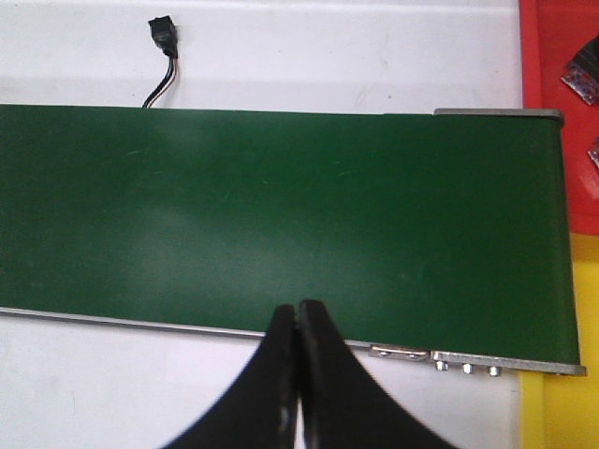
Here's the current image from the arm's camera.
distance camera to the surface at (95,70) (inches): 17.4
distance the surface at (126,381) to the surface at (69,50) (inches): 12.6
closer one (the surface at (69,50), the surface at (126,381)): surface at (126,381)
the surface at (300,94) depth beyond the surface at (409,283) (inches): 5.3
